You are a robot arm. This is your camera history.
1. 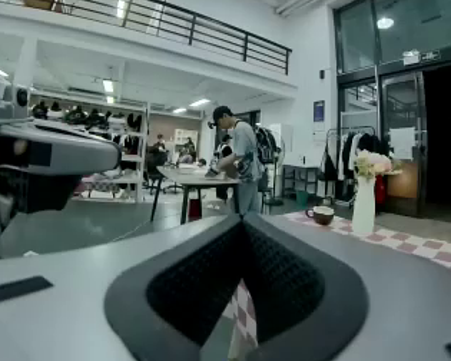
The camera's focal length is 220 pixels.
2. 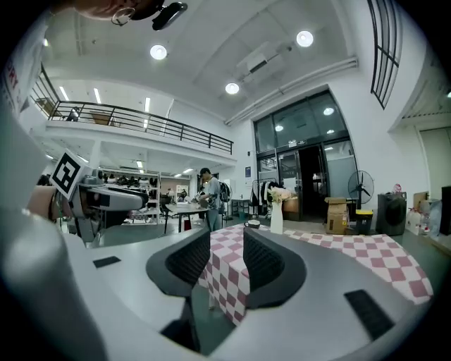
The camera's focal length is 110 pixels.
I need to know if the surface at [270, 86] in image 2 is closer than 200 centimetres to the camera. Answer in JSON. {"result": false}
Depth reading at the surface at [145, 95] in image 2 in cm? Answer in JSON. {"result_cm": 272}
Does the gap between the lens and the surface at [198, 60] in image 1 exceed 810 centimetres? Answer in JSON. {"result": false}
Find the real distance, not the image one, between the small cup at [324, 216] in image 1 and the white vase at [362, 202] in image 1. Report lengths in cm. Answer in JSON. {"result_cm": 18}
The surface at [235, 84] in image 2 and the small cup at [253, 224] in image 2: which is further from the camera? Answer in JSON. {"result": "surface at [235, 84] in image 2"}
